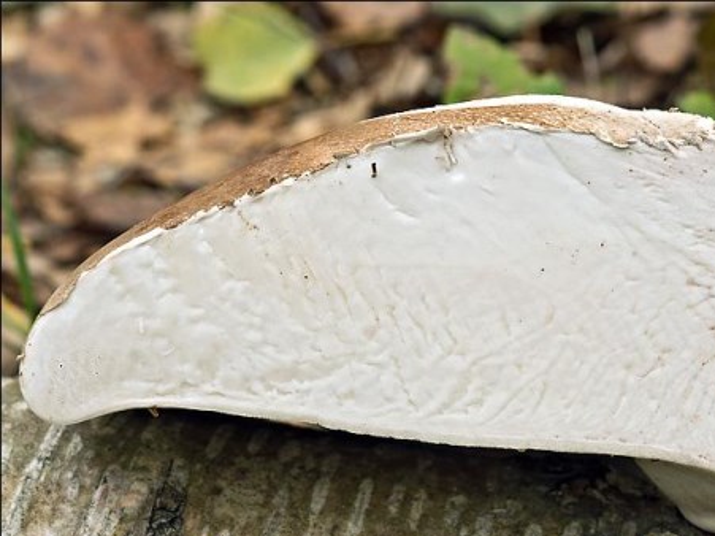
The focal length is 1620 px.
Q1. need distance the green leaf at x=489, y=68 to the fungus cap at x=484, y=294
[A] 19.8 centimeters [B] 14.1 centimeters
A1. B

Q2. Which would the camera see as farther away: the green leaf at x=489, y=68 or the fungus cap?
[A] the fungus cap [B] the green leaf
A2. B

